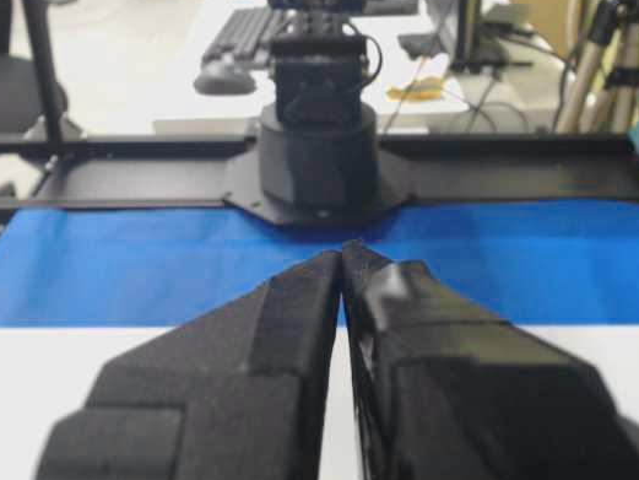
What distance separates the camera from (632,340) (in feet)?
1.67

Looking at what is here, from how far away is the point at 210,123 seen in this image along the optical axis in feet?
4.36

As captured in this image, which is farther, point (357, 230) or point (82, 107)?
point (82, 107)

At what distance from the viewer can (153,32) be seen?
399.5 cm

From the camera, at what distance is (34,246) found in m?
0.77

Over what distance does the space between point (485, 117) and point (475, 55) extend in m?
0.33

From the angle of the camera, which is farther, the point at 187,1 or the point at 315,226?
the point at 187,1

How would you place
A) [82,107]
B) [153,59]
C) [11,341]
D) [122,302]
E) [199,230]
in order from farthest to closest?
[153,59], [82,107], [199,230], [122,302], [11,341]

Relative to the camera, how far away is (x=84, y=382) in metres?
0.47

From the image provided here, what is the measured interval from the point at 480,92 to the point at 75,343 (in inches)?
46.37

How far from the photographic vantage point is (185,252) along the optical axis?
2.508 ft

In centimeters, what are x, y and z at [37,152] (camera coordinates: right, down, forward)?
(-33.2, -10.2, 93.8)

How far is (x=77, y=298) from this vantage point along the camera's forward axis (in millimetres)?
696

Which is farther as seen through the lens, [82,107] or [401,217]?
[82,107]

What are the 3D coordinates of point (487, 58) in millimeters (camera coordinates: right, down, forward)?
(347, -375, 1654)

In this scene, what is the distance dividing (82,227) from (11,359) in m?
0.34

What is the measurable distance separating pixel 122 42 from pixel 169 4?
2.434ft

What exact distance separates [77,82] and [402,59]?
6.916 feet

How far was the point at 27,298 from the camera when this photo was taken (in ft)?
2.28

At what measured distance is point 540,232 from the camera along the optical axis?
811mm

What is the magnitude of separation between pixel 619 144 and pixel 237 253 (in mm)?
514

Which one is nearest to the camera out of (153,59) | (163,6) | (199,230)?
(199,230)

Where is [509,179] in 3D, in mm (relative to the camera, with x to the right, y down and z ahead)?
(218, -69, 916)
